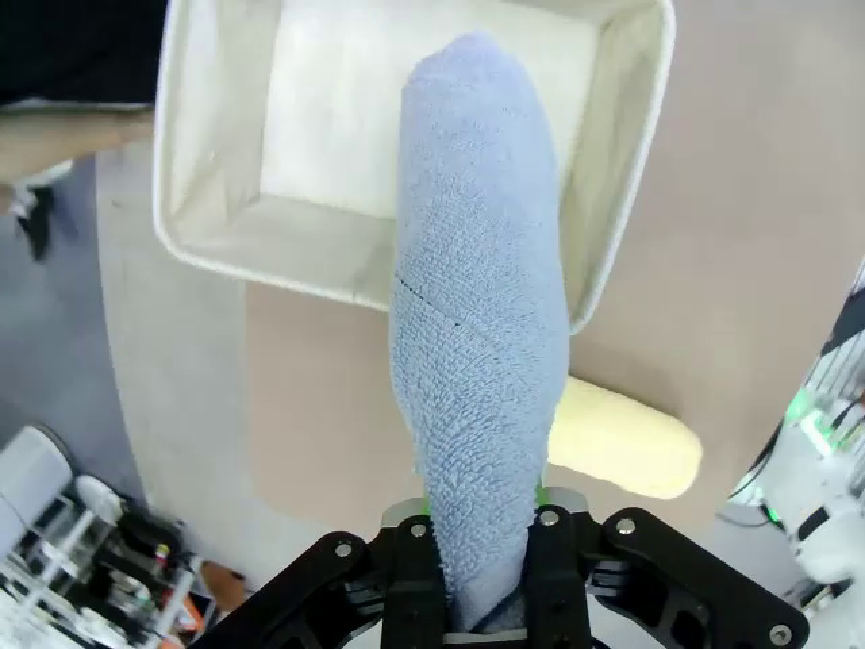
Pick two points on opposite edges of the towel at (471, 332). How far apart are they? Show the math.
Actual span ≈ 5.4 cm
Edges: (389, 332), (568, 332)
Apparent span = 568 - 389 = 179 px
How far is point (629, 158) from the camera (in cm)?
24.5
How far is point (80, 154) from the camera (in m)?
0.404
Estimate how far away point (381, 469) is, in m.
0.551
